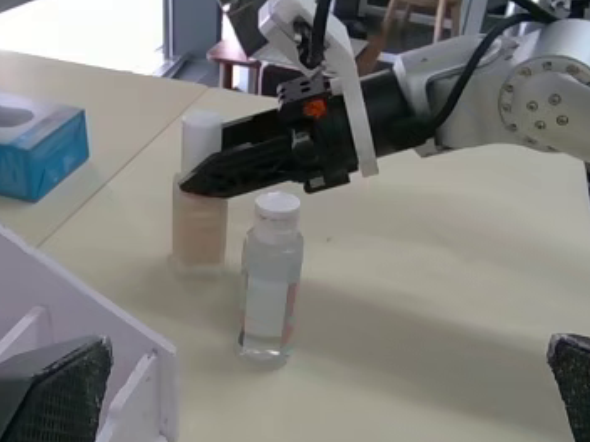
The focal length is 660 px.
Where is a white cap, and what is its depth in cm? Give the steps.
Location: (200, 139)
Opposite edges: (202, 111), (202, 159)
Size in pixels = 159 − 111 = 48 px
Real size ≈ 2.8 cm
Depth = focal length × real size ÷ size in pixels = 660 × 2.8 ÷ 48 = 38.5 cm
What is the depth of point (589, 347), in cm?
8.9
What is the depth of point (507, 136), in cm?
36.6
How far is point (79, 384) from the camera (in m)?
0.090
